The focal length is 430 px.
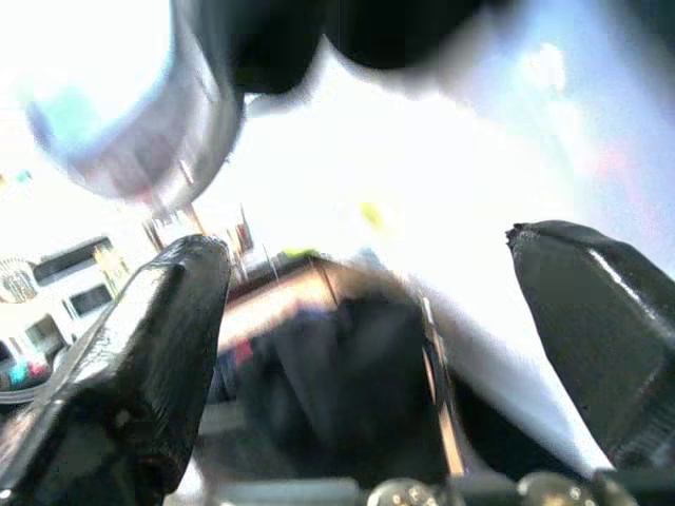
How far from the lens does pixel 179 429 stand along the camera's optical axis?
0.07 meters

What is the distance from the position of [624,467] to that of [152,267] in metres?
0.08

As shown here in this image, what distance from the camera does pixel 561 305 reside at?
8.1 centimetres

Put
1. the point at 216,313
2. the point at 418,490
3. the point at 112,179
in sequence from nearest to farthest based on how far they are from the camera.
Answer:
the point at 418,490, the point at 216,313, the point at 112,179

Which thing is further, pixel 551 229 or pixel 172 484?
pixel 551 229

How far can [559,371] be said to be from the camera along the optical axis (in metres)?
0.08

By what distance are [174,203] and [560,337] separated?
1.436 feet

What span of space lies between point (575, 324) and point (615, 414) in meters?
0.02

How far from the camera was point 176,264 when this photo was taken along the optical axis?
0.07m

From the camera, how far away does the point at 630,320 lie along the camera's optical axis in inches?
2.51

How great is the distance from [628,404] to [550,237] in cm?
3.4

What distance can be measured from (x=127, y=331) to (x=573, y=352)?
0.08 m

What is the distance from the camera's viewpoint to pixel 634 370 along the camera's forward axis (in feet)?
0.21

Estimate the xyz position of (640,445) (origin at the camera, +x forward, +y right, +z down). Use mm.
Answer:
(62, 45, 29)

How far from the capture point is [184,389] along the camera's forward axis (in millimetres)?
66

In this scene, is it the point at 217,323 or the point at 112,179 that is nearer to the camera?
the point at 217,323

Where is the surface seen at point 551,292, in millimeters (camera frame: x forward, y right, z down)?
(85, 43, 9)

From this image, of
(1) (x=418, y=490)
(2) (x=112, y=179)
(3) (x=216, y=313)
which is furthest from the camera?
(2) (x=112, y=179)

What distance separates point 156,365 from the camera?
0.198ft

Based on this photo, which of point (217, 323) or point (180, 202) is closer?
point (217, 323)

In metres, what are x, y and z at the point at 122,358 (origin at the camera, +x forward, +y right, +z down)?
(0.058, -0.030, 0.015)

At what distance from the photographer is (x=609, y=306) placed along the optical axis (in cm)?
6.8
